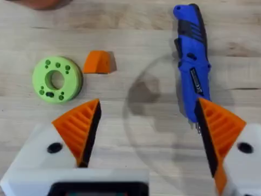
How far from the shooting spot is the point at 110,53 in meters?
0.381

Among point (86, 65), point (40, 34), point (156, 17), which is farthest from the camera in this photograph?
point (40, 34)

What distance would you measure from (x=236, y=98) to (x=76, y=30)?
12.93 inches

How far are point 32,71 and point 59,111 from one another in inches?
3.72

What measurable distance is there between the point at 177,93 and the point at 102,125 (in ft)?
0.522

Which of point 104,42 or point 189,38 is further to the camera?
point 104,42

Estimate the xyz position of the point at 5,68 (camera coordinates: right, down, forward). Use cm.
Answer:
(-24.7, -5.9, 41.3)

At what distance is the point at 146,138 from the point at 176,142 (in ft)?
0.196

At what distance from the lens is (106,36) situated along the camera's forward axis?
37.8 cm

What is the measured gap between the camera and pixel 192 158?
38.2cm

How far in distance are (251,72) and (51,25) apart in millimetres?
385

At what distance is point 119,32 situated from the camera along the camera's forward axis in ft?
1.228

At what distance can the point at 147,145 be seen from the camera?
0.391 m

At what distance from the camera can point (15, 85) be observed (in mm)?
414

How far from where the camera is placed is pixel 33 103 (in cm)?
41.3

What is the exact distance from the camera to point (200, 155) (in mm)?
379

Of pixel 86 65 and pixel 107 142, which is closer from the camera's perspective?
pixel 86 65

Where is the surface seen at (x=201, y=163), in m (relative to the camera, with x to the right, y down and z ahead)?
(0.139, 0.128, 0.381)

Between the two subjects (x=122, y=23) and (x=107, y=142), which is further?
(x=107, y=142)

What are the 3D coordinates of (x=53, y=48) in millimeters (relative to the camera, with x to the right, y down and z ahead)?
(-148, -96, 395)

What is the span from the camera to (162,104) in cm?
37.8

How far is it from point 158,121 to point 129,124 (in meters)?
0.058

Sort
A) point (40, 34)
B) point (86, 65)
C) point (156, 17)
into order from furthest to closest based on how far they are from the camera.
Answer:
point (40, 34) → point (156, 17) → point (86, 65)
